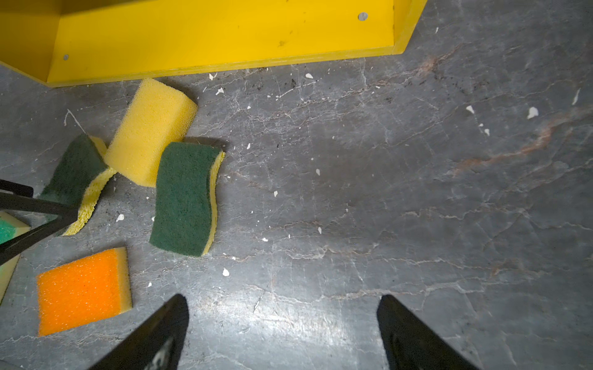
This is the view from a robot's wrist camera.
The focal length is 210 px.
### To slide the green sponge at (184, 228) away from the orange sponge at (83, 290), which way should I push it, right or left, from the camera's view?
right

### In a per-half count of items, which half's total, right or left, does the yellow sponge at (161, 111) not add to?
right

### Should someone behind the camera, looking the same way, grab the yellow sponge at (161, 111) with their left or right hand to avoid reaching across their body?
left

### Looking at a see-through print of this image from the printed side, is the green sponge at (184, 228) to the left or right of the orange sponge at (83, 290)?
right

